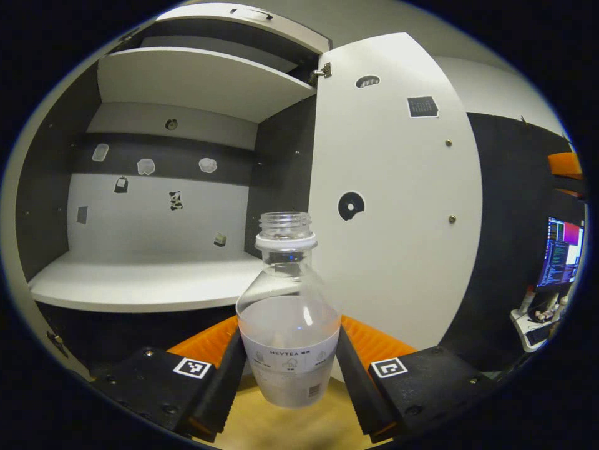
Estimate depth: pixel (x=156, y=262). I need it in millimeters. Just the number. 328
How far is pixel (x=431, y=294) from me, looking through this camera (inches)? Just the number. 6.5
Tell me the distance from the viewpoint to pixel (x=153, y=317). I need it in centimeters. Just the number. 33.6
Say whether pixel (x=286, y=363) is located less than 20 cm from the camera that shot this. Yes.
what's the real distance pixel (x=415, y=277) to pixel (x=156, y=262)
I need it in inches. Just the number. 17.4
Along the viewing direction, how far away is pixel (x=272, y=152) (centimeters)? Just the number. 44.8
